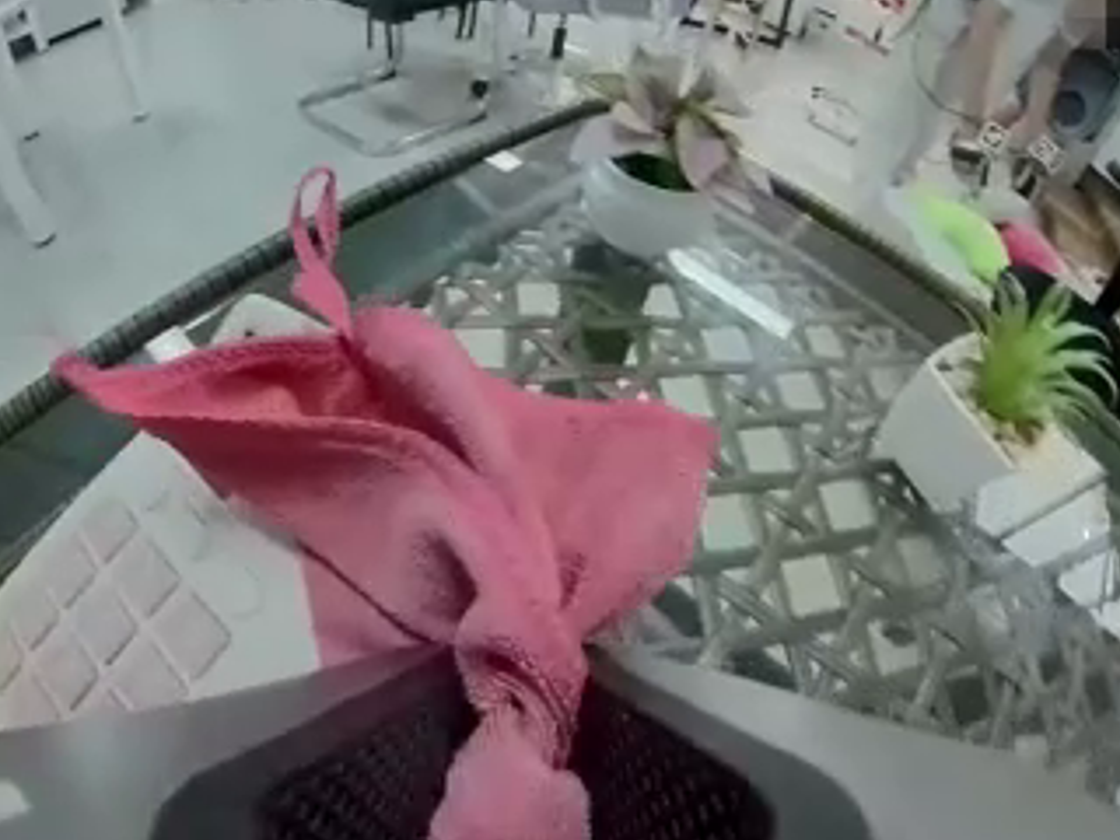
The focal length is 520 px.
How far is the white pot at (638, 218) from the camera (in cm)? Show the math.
Real size ≈ 5.8 cm
Edges: (586, 193), (704, 237)
Apparent size = √((704 − 586)² + (237 − 193)²) = 126 px
Depth = focal length × real size / apparent size = 520 × 5.8 / 126 = 23.9 cm
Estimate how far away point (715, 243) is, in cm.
27.8
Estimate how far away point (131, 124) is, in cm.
147.6
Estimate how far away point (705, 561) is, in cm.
17.6
